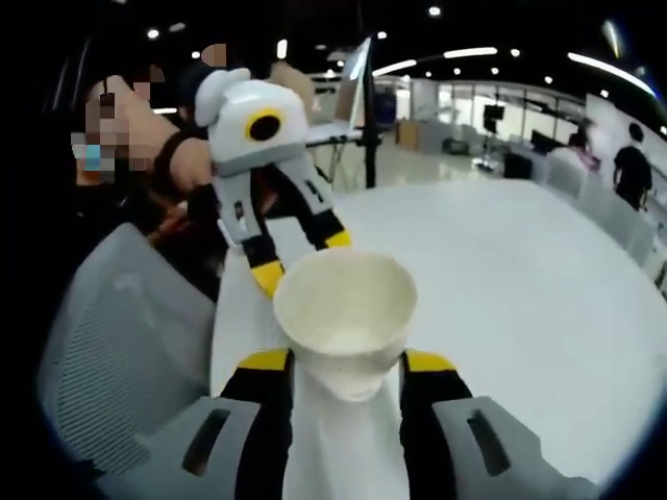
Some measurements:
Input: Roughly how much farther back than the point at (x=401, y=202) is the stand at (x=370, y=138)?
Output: 3.5 inches
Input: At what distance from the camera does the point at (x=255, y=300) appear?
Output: 10.7 inches
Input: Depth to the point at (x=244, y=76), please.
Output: 4.8 inches
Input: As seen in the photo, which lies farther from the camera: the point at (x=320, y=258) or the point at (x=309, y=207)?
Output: the point at (x=309, y=207)
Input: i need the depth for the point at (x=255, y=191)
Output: 7.4 inches
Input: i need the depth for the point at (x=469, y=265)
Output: 12.2 inches
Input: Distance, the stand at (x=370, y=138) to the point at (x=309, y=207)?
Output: 20.6 inches
